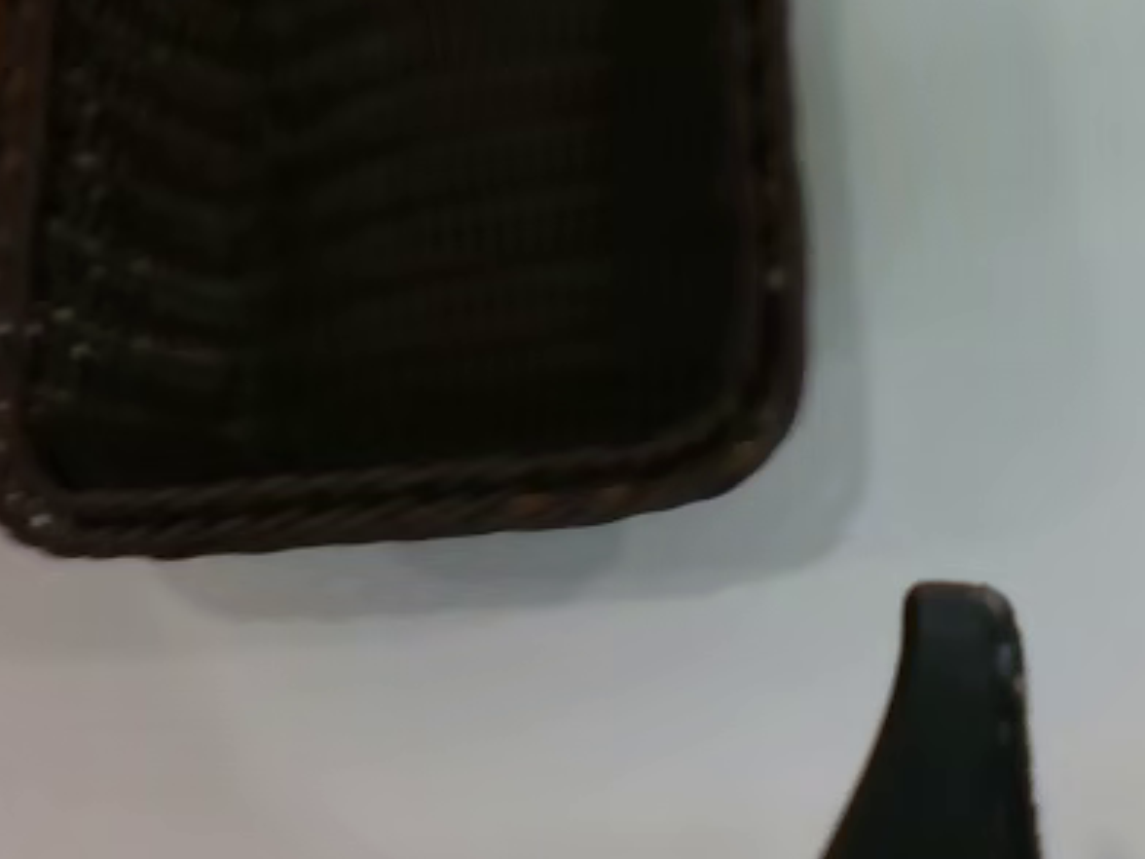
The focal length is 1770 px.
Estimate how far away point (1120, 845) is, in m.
0.423
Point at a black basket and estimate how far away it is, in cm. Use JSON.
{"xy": [392, 33], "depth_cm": 54.1}
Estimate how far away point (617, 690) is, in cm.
44.5
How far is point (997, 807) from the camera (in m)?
0.097
